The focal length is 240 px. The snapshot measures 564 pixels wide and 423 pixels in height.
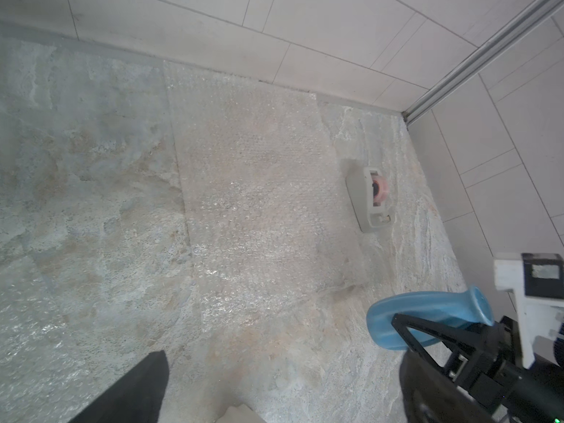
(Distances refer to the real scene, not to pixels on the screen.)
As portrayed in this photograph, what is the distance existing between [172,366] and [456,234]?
71.6 centimetres

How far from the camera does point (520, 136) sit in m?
0.560

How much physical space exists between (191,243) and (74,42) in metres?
0.309

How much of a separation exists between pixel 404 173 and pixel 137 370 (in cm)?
63.3

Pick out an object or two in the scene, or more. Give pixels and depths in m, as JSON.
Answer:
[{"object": "light-blue vase", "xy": [429, 312], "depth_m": 0.270}, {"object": "bubble wrap sheet", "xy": [258, 181], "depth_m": 0.403}, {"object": "grey tape dispenser", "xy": [369, 196], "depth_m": 0.456}]

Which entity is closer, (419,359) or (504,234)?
(419,359)

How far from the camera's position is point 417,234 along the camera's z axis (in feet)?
1.772

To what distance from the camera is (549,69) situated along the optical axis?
514 millimetres

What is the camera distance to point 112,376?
25.3 cm

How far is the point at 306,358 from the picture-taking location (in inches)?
13.55

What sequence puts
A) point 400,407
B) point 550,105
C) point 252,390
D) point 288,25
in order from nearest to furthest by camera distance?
1. point 252,390
2. point 400,407
3. point 288,25
4. point 550,105

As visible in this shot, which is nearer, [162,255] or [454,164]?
[162,255]

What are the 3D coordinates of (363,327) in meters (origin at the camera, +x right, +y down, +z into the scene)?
(0.136, 0.181, 0.401)

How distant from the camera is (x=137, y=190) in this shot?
0.321m

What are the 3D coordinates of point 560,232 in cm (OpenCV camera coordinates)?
(59.2, 4.1, 50.2)

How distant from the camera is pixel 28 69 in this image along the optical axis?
0.312 meters

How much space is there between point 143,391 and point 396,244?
50.7 centimetres

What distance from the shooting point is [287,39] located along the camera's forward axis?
0.475 meters
